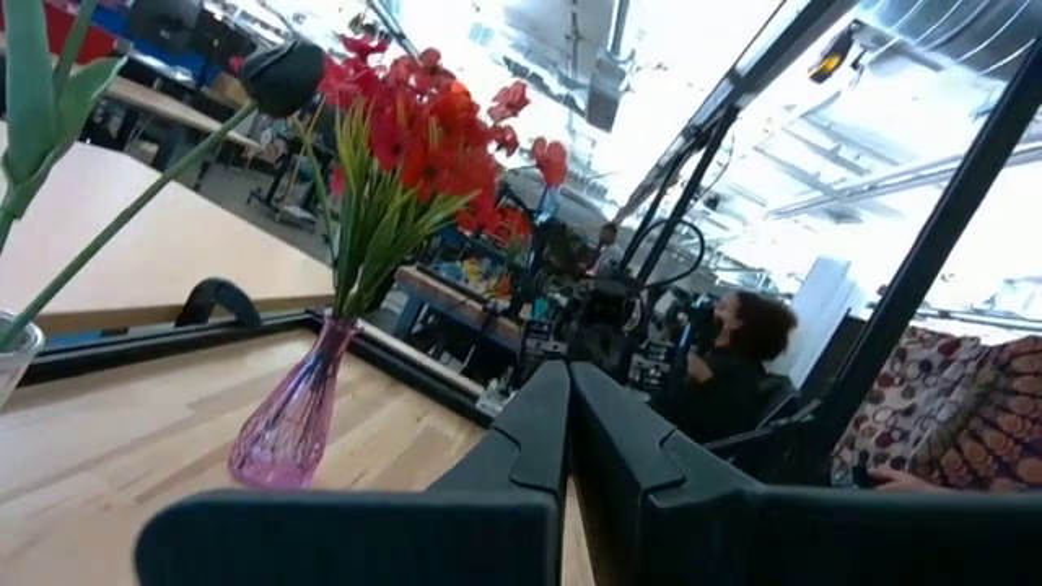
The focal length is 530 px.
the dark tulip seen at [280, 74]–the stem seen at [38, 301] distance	15 cm
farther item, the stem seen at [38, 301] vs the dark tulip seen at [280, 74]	The dark tulip
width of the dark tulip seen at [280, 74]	4 cm
